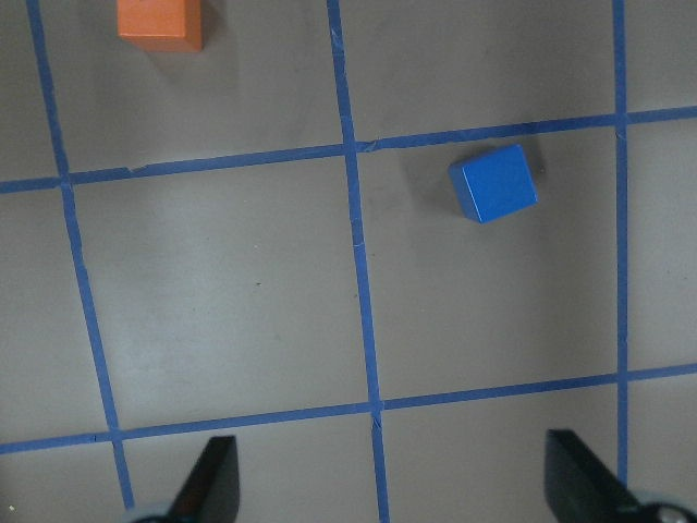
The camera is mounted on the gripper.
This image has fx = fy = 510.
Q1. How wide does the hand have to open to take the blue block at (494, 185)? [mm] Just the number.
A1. 62

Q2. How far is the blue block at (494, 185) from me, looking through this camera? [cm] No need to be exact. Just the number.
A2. 40

